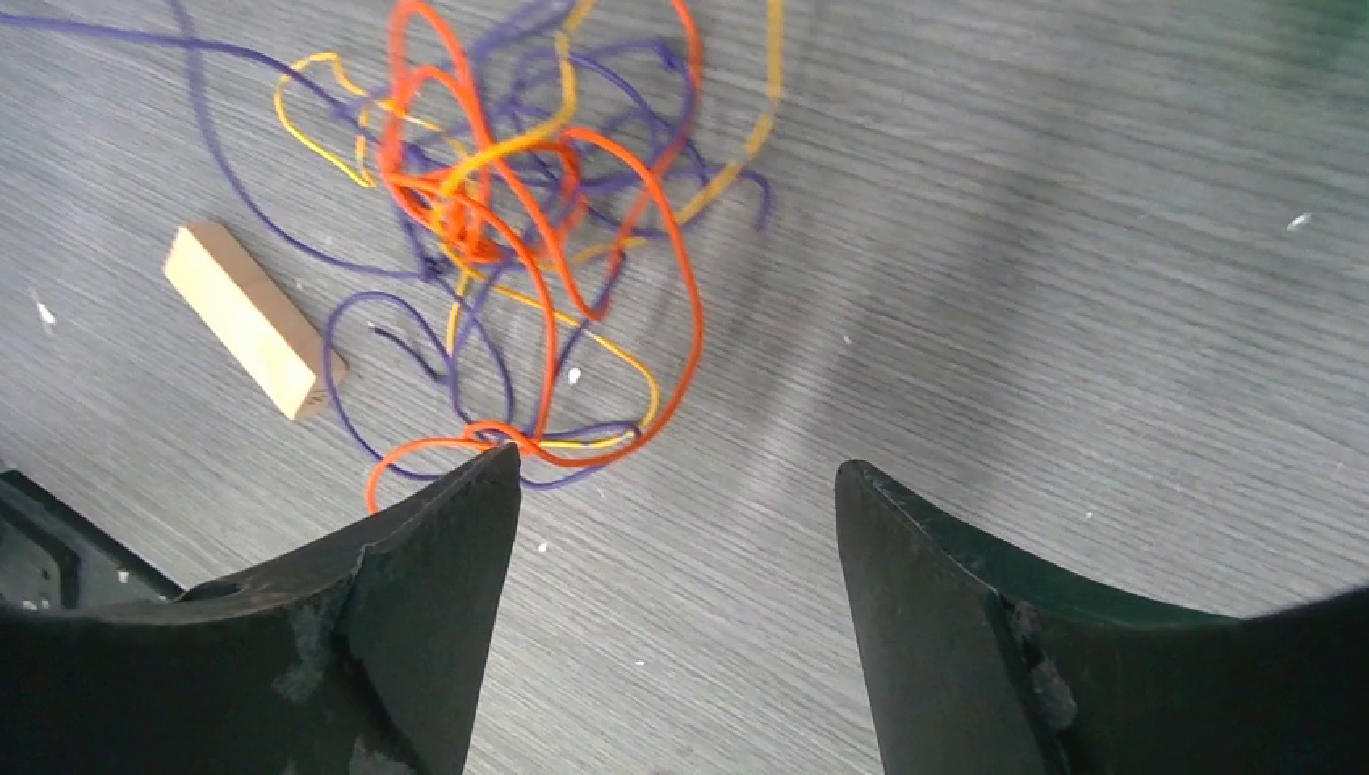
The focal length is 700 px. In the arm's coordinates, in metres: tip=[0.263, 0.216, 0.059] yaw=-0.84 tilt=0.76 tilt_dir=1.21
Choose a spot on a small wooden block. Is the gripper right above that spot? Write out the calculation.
Small wooden block: pixel (259, 323)
Spot straight below the gripper: (746, 416)
Offset right in the picture: about -0.172 m
Offset up in the picture: about 0.018 m
Picture right, in the arm's axes = (cos(yaw), sin(yaw)) = (cos(-0.84), sin(-0.84)) = (0.667, -0.745)
Picture up, in the arm's axes = (-sin(yaw), cos(yaw)) = (0.745, 0.667)
Move = offset right * picture right + offset up * picture up = -0.172 * (0.667, -0.745) + 0.018 * (0.745, 0.667) = (-0.101, 0.140) m
New position = tip + move = (0.263, 0.216) + (-0.101, 0.140) = (0.162, 0.356) m
Distance to move = sqrt((-0.101)^2 + 0.140^2) = 0.173 m
Lined up (within 0.02 m)? 0.173 >= 0.02, so no
